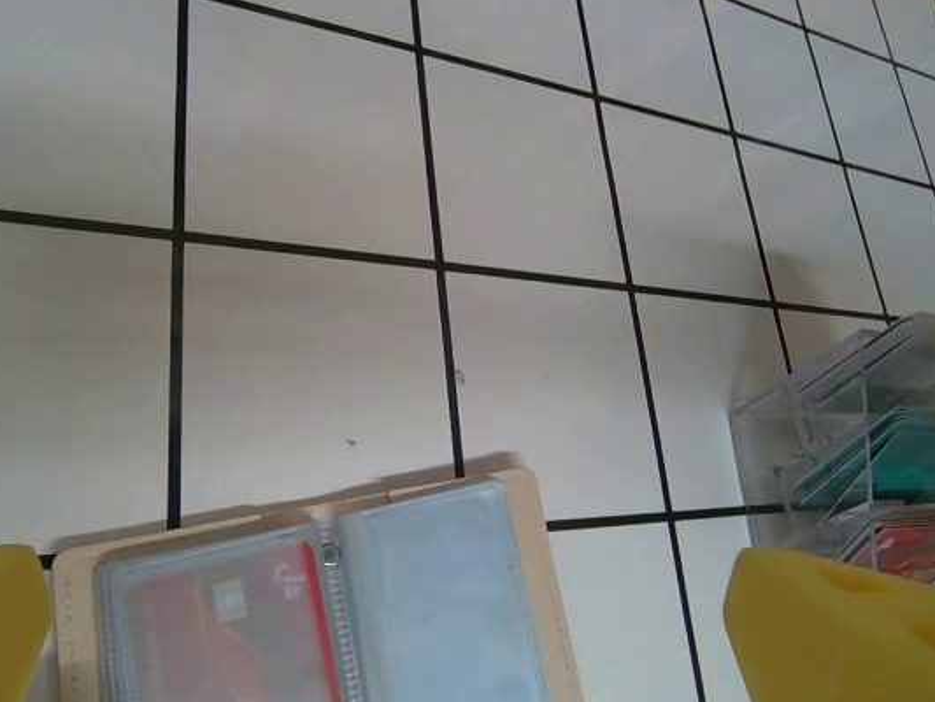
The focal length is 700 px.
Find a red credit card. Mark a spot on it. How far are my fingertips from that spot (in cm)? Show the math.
Where the fingertips would meet: at (387, 579), depth: about 9.4 cm
Red credit card: at (230, 634), depth: about 19.3 cm
Forward = object depth - fingertip depth = 19.3 - 9.4 = 9.9 cm
Right of the fingertips: about -4.2 cm
Down from the fingertips: about 5.2 cm
Total distance = sqrt(forward^2 + right^2 + down^2) = sqrt(9.9^2 + (-4.2)^2 + 5.2^2) = 11.9 cm
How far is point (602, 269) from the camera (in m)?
0.308
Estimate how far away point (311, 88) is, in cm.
26.8
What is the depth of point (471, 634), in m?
0.224
